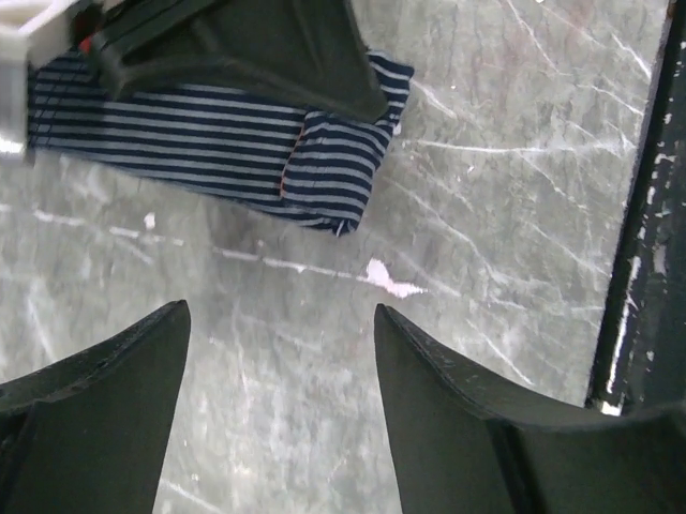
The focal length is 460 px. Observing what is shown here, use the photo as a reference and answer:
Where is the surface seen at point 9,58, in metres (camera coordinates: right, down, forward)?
(-0.113, -0.067, 0.146)

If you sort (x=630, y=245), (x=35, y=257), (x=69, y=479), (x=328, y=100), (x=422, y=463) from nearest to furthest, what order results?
(x=69, y=479) < (x=422, y=463) < (x=328, y=100) < (x=35, y=257) < (x=630, y=245)

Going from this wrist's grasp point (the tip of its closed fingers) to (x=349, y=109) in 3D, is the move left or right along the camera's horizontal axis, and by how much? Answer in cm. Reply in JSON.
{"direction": "right", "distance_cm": 2.3}

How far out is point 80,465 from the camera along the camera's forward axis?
73 mm

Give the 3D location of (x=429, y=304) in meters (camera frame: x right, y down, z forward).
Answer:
(0.047, 0.026, 0.259)

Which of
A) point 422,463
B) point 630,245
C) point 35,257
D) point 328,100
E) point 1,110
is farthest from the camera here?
point 630,245

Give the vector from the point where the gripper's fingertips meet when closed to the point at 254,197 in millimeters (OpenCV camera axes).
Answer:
(-26, -49, 89)

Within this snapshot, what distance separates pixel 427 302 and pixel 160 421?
171 millimetres

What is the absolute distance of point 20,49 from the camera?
0.145m

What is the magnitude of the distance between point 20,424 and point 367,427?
219 millimetres

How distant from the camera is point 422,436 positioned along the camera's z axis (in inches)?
3.73

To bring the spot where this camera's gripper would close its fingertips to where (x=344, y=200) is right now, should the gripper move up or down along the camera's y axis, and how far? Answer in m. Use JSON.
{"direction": "up", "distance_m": 0.046}

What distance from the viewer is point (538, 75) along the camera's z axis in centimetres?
26.3

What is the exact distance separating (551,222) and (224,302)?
185 millimetres

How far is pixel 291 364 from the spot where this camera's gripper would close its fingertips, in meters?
0.111

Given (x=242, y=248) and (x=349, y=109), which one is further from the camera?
(x=242, y=248)

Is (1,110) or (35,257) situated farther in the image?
(35,257)

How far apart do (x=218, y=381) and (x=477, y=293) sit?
0.150 metres

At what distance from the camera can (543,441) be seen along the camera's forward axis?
4.9 cm

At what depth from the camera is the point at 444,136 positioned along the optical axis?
25.8 centimetres

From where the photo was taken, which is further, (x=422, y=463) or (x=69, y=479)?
(x=422, y=463)

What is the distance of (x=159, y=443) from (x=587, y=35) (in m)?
0.291

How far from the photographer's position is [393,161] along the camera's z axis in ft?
0.838

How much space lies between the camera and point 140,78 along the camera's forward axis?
0.527ft

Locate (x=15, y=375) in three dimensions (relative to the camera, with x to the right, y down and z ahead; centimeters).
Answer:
(-17.8, 6.5, 23.5)

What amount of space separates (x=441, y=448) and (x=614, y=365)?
232 mm

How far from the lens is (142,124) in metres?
0.228
